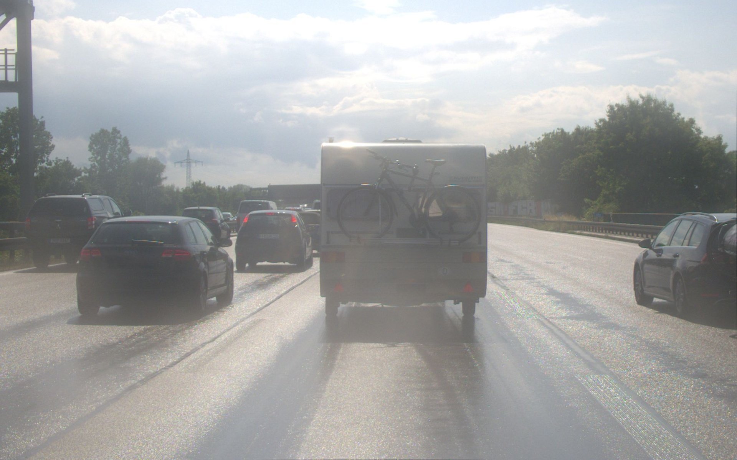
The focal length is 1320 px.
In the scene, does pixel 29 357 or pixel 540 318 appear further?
pixel 540 318

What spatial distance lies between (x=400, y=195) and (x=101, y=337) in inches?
161

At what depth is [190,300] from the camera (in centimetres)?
1750

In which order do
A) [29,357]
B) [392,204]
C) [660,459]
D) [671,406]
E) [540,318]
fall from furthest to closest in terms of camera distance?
[540,318], [392,204], [29,357], [671,406], [660,459]

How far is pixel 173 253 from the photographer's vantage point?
17.4m

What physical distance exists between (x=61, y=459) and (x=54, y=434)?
2.73 feet

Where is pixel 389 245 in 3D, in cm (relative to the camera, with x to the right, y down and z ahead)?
(29, 25, 1621)

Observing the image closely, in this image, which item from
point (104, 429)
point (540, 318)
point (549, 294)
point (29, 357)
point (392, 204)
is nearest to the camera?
point (104, 429)

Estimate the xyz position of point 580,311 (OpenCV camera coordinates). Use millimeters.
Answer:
(3136, 1249, 19271)

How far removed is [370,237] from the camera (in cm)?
1648

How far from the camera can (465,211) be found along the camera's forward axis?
65.7ft

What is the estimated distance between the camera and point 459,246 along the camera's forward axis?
16.2m

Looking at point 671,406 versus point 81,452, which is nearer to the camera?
point 81,452

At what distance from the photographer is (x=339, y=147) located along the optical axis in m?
16.8

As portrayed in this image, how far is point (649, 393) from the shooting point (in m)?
10.6

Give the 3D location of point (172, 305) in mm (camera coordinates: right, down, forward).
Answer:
(-2590, 1069, 17633)

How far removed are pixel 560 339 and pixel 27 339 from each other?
240 inches

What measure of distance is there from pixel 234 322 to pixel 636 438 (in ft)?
30.2

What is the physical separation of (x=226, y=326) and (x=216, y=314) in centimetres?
199

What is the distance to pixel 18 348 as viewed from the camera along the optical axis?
1410 centimetres

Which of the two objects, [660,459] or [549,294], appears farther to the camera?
[549,294]

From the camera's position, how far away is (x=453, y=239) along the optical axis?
53.0 ft

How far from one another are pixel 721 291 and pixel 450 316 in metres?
3.49
